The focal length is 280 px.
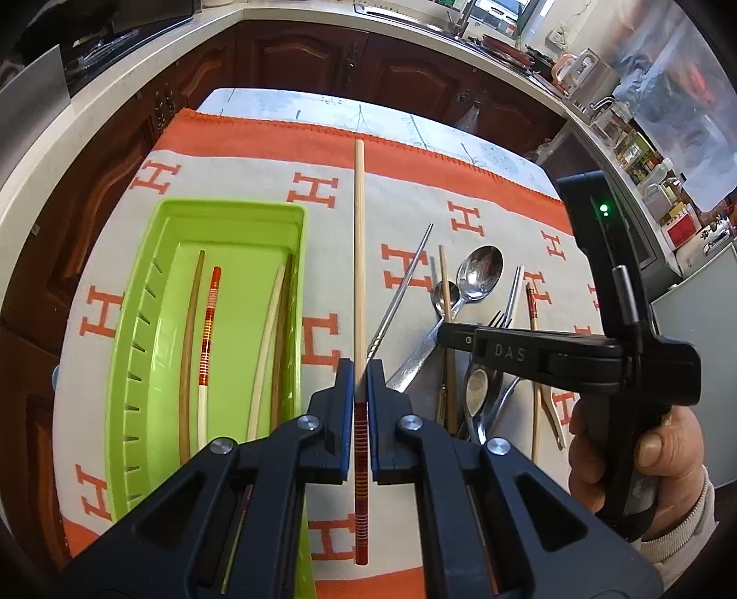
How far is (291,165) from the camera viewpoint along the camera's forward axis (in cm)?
27.6

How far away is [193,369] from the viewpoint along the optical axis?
16.6 cm

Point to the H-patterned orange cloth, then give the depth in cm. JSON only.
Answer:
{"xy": [258, 138], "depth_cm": 28.5}

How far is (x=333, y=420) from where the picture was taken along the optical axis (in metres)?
0.083

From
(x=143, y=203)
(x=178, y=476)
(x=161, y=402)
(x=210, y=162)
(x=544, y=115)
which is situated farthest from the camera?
(x=544, y=115)

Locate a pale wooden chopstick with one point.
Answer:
(358,257)

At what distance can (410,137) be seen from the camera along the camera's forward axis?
0.376 meters

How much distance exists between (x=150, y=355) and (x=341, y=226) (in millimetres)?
194

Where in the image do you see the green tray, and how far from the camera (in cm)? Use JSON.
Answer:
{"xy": [138, 322], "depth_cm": 14.4}

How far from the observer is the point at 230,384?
17.0 centimetres

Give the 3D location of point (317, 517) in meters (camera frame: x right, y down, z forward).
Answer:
(-0.030, 0.153, 0.144)

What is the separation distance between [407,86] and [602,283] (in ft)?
2.791

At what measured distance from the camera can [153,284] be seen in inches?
6.50

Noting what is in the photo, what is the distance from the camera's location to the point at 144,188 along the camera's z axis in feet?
0.687

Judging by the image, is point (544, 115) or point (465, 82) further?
point (544, 115)

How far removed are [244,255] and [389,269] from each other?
0.125 m

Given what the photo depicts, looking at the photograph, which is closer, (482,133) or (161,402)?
(161,402)

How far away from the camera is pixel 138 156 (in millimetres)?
296

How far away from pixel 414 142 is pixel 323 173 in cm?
17.4

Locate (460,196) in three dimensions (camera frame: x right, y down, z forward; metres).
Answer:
(0.123, -0.117, 0.328)
